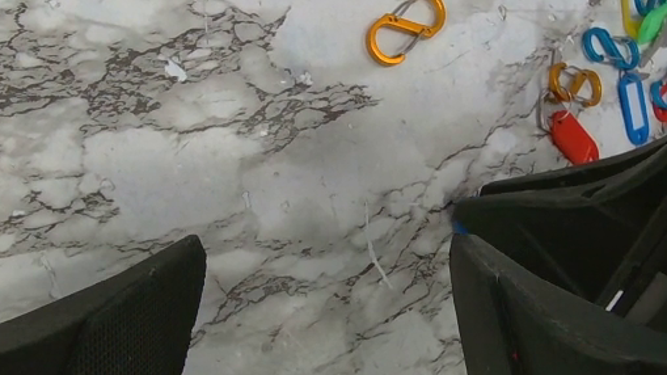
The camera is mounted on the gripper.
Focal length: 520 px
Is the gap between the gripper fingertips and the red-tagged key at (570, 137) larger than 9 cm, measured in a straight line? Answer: yes
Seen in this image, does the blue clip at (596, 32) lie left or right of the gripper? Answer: right
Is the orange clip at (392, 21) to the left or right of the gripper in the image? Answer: right
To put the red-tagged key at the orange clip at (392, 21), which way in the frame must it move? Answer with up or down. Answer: up
